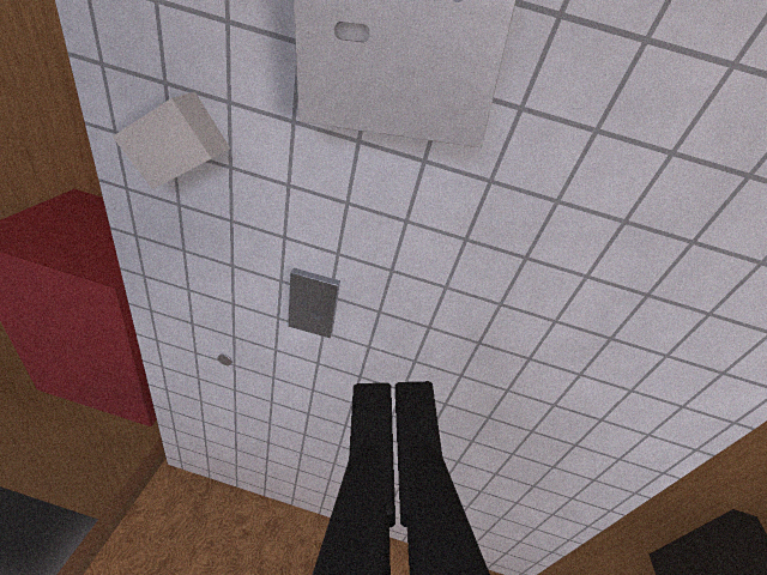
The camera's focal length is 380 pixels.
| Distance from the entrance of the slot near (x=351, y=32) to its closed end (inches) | 0.3 |
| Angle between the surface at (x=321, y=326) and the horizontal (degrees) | 0 |
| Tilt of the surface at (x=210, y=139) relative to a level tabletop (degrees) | 90 |
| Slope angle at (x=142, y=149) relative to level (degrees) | 0 |
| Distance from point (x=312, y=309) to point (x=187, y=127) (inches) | 7.8 |
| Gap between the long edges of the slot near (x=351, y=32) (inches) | 0.3 |
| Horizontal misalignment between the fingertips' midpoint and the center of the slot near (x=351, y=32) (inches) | 3.8 |
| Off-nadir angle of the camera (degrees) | 37 |
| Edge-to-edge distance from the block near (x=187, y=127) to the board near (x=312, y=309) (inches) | 4.8 |
